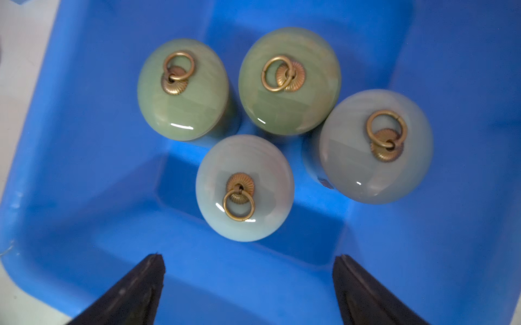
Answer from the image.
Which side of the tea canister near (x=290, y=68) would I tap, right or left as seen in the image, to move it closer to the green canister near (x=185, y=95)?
Right

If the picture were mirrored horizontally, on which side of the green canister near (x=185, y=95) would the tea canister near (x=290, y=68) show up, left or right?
Left

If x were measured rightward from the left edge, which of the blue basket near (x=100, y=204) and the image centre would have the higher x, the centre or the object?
The centre

